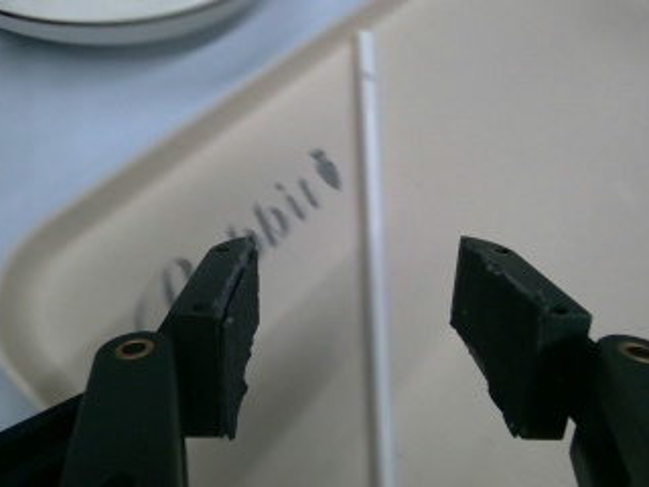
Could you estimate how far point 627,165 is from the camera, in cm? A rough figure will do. 21 cm.
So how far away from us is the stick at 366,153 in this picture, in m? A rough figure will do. 0.19 m.
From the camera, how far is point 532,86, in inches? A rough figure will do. 9 in.
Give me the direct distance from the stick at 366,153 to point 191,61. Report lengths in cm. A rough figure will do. 9 cm.
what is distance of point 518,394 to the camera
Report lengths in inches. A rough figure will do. 3 in.
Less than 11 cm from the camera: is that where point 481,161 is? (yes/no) No.
